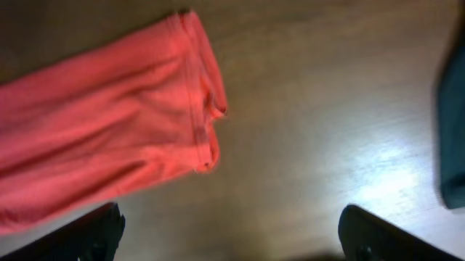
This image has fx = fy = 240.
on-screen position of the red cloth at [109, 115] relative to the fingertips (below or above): above
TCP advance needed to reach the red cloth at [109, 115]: 20 cm
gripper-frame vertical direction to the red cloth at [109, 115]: down
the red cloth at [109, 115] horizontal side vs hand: left
